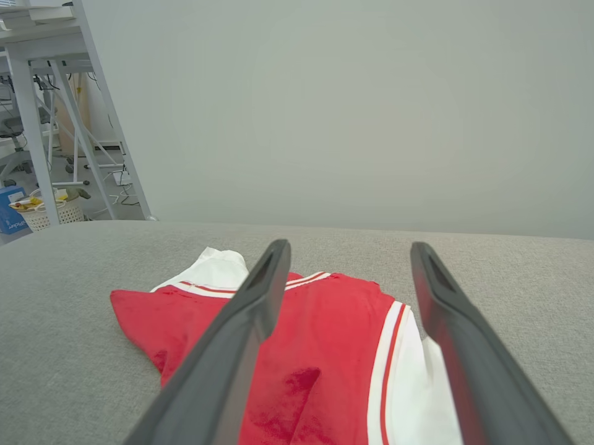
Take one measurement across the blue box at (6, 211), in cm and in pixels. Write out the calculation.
Physical span ≈ 21.8 cm
Endpoints: (0, 188), (13, 232)
Span in pixels = √((13 - 0)² + (232 - 188)²) = 46 px
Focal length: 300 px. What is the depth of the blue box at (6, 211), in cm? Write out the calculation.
Distance = focal length · physical span / span in pixels = 300 · 21.8 / 46 = 142.2 cm
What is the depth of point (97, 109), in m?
2.597
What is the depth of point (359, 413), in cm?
18.7
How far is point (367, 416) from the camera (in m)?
0.187
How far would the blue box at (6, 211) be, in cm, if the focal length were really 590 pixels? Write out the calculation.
Distance = focal length · physical span / span in pixels = 590 · 21.8 / 46 = 279.6 cm
